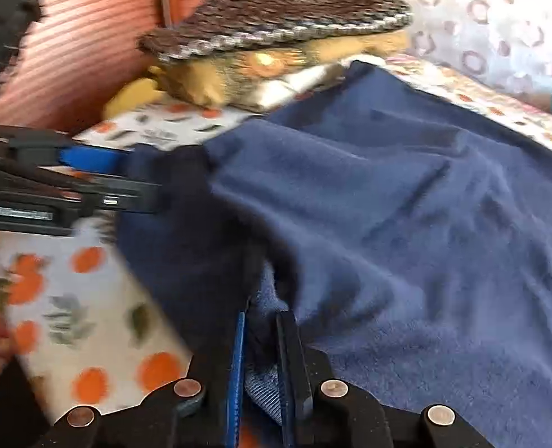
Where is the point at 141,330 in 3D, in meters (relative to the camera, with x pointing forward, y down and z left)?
(0.150, 0.050, 0.063)

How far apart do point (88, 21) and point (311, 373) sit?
835 millimetres

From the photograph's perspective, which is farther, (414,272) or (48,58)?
(48,58)

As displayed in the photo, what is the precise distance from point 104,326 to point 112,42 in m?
0.78

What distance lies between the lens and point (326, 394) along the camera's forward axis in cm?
6.9

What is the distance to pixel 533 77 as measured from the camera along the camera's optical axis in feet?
4.44

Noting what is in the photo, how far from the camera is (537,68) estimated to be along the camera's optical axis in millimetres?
1307

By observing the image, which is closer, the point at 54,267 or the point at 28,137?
the point at 28,137

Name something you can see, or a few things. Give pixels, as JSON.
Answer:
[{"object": "dark navy soft fleece garment", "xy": [459, 244]}]

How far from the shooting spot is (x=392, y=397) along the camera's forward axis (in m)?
0.11

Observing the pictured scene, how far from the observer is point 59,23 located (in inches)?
21.78

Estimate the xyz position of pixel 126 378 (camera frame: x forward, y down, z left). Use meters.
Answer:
(0.131, 0.067, 0.065)

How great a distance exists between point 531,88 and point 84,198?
204.5cm

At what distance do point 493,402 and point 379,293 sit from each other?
6.5 cm

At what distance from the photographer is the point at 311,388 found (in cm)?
7.4

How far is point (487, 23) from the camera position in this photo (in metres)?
1.38

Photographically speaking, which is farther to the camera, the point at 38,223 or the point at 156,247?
the point at 156,247

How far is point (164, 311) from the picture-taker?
0.497 feet
